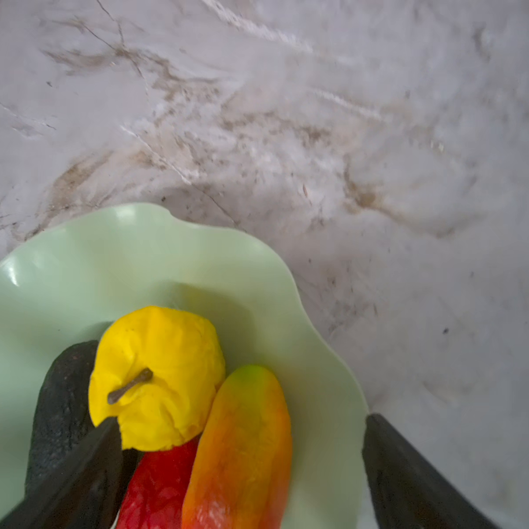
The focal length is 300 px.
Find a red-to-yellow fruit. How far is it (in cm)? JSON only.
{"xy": [236, 497], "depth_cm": 11.0}
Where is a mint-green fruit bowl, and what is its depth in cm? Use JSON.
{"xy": [121, 259], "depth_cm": 16.7}
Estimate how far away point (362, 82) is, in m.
0.23
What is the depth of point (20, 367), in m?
0.17
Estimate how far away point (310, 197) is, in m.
0.21
